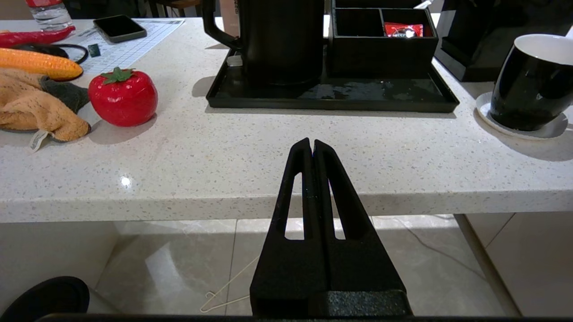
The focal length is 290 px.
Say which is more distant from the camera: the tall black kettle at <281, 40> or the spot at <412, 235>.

the spot at <412, 235>

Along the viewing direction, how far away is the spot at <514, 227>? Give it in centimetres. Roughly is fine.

around 103 centimetres

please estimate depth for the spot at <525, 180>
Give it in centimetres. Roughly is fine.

around 32 centimetres

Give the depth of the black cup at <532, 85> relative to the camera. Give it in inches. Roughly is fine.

around 13 inches

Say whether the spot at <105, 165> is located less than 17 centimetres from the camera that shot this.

nope

